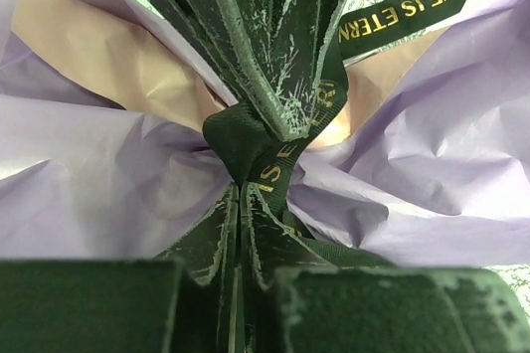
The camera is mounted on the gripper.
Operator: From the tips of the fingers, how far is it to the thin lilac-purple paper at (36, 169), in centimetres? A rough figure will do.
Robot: Something like 7 centimetres.
